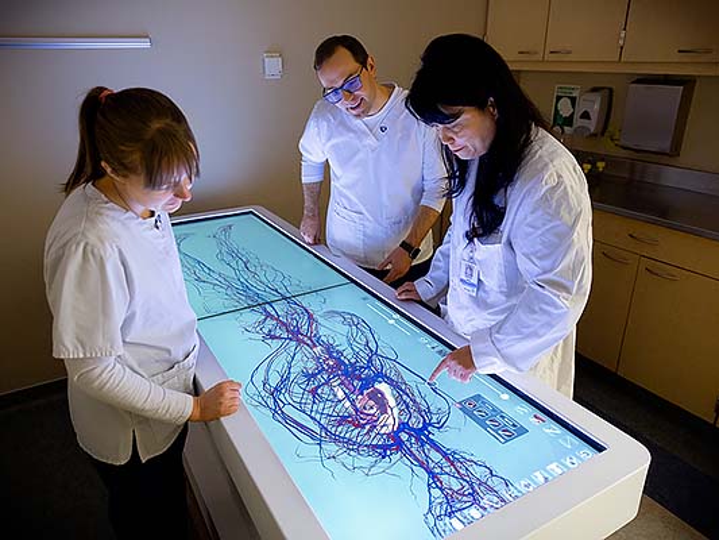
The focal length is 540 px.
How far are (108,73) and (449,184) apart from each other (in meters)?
1.65

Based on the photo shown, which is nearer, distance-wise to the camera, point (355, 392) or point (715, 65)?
point (355, 392)

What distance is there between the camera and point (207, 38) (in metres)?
2.33

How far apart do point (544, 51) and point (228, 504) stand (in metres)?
2.51

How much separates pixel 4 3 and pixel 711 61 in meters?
2.67

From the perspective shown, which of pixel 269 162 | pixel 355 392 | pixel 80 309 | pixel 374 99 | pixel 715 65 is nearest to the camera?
pixel 80 309

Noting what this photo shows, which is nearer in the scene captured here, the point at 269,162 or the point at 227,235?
the point at 227,235

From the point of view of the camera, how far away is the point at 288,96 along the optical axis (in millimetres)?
2596

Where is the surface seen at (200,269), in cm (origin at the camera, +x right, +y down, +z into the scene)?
(-49, 0, 163)

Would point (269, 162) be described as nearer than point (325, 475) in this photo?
No

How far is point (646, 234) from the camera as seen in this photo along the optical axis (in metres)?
2.22

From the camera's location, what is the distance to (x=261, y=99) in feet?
8.32

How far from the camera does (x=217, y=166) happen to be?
8.28 ft

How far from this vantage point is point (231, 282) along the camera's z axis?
1.55 m

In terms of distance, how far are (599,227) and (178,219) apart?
1.79m

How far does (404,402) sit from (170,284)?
1.67 feet

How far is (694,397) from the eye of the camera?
2.18 metres

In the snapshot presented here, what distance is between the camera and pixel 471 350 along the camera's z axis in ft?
3.54

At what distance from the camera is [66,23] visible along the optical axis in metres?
2.05

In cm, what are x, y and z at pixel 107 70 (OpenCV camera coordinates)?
(-103, -81, 217)

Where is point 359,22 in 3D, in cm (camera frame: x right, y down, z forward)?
(0, -123, 266)

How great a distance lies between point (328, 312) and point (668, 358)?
163 centimetres

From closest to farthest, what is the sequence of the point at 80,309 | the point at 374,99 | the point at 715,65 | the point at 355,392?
the point at 80,309 < the point at 355,392 < the point at 374,99 < the point at 715,65
